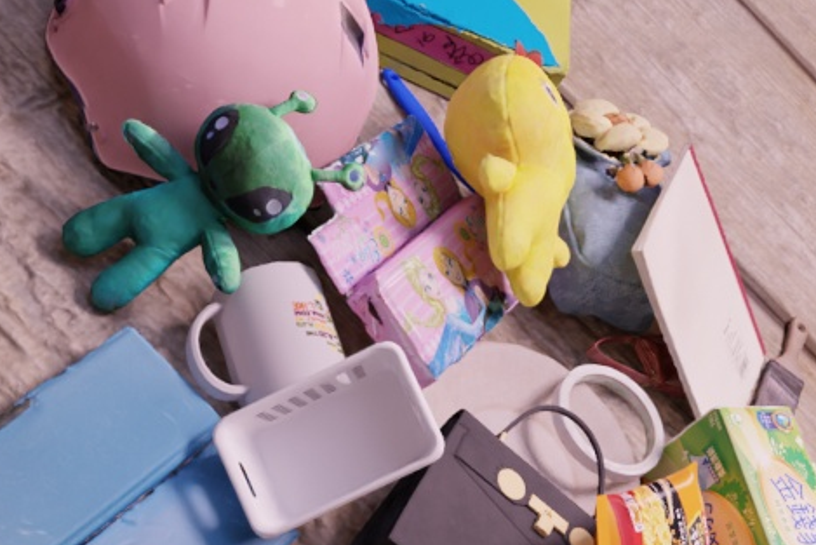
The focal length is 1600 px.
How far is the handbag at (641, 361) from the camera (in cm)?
123.5
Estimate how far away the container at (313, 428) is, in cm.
99.2
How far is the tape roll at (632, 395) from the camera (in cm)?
117.5
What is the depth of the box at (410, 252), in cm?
113.3
